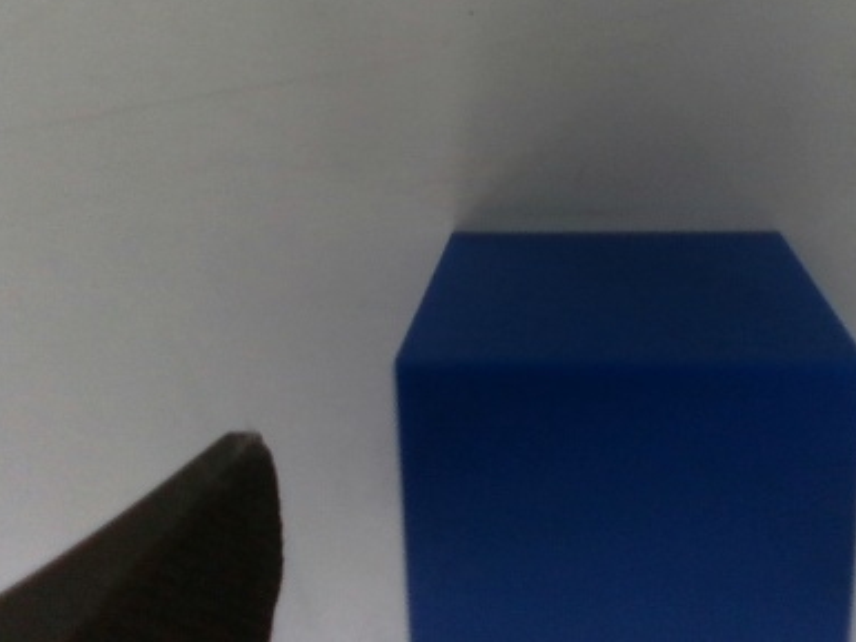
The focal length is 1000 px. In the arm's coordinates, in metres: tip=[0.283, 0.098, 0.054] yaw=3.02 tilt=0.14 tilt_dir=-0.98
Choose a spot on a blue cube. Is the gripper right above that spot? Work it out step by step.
Blue cube: pixel (628, 425)
Spot straight below the gripper: (583, 507)
Error right in the image ≈ 0.005 m
Error up in the image ≈ 0.011 m
Image right, in the arm's axes = (cos(yaw), sin(yaw)) = (cos(3.02), sin(3.02)) = (-0.993, 0.121)
Image up, in the arm's axes = (-sin(yaw), cos(yaw)) = (-0.121, -0.993)
Move = error right · image right + error up · image up = 0.005 · (-0.993, 0.121) + 0.011 · (-0.121, -0.993) = (-0.006, -0.010) m
New position = tip + move = (0.283, 0.098) + (-0.006, -0.010) = (0.277, 0.088) m
Distance to move = √((-0.006)² + (-0.010)²) = 0.012 m
Lined up (within 0.02 m)? 0.012 < 0.02, so yes
